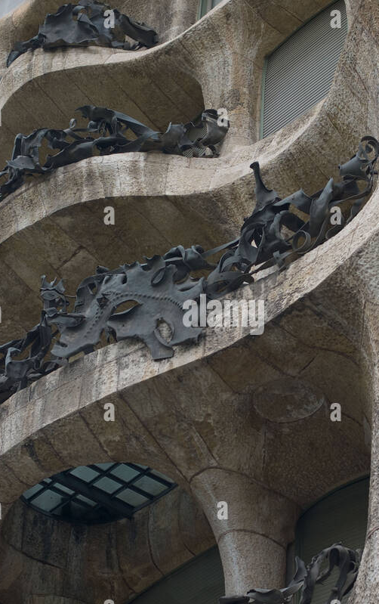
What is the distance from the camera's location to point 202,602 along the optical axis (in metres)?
12.5

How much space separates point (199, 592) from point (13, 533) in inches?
89.0

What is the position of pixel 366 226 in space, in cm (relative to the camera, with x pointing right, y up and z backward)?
(145, 62, -987)

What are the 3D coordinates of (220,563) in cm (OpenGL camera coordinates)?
(33, -275, -1263)

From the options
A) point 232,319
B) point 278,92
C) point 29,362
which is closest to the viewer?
point 232,319

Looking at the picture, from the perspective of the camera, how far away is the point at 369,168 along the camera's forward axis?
1093 cm

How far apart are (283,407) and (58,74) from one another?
7.76 m

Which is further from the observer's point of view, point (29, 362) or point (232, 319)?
point (29, 362)

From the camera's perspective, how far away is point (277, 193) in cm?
1255

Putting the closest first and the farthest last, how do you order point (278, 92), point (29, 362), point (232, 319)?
point (232, 319)
point (29, 362)
point (278, 92)

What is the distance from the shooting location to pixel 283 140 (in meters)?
13.9

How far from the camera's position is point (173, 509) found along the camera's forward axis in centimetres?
1334

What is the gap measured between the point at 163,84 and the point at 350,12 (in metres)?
3.75

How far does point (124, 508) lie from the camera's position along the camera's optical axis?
549 inches

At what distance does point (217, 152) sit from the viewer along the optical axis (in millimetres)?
14932

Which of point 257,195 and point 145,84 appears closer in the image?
point 257,195

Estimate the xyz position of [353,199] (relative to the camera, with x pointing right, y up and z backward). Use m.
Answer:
(1.60, 0.99, -11.76)

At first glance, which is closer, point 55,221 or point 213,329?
point 213,329

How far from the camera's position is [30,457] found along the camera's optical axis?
39.1ft

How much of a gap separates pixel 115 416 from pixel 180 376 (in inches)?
32.9

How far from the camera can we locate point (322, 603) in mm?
10731

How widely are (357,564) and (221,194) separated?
245 inches

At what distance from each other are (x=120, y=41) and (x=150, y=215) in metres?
4.11
